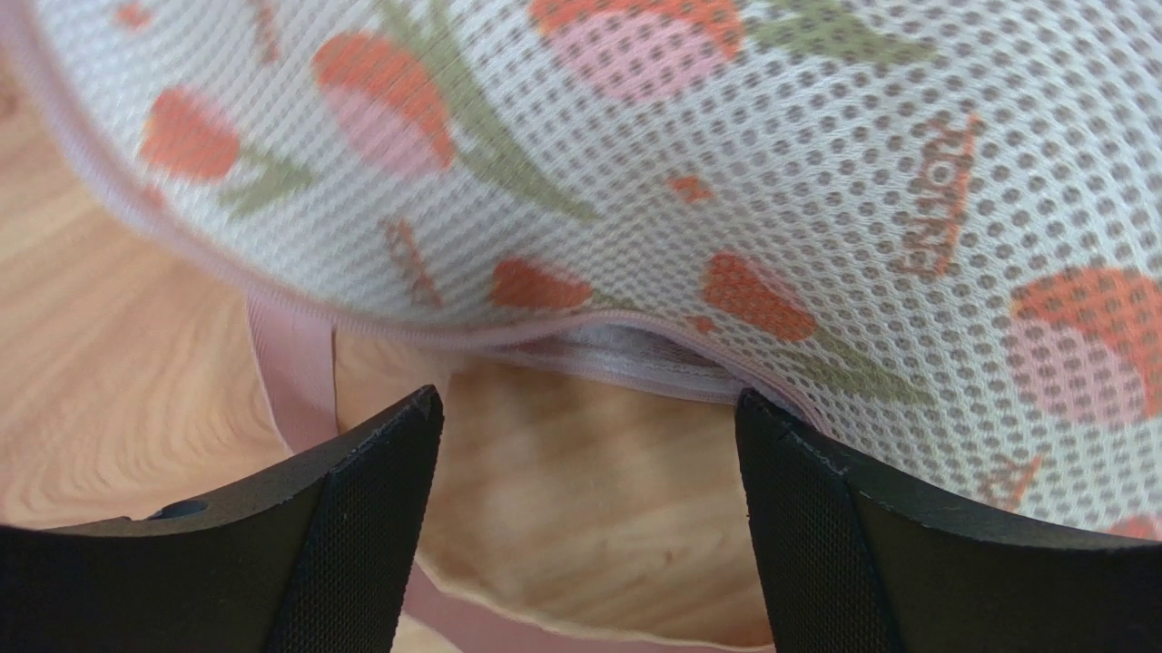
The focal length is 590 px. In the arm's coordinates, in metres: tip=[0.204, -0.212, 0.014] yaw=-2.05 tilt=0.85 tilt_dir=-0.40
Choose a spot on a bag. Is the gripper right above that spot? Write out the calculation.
Bag: pixel (421, 189)
Spot straight below the gripper: (588, 402)
Gap right in the image ≈ -0.038 m
Gap up in the image ≈ 0.051 m
Image right, in the arm's axes = (cos(yaw), sin(yaw)) = (cos(-2.05), sin(-2.05)) = (-0.461, -0.887)
Image up, in the arm's axes = (-sin(yaw), cos(yaw)) = (0.887, -0.461)
Move = gap right × image right + gap up × image up = -0.038 × (-0.461, -0.887) + 0.051 × (0.887, -0.461) = (0.063, 0.010) m
Target = tip + move = (0.204, -0.212) + (0.063, 0.010) = (0.267, -0.202) m
Distance to move = √(0.063² + 0.010²) = 0.064 m
Lined up (within 0.02 m)? 0.064 ≥ 0.02, so no
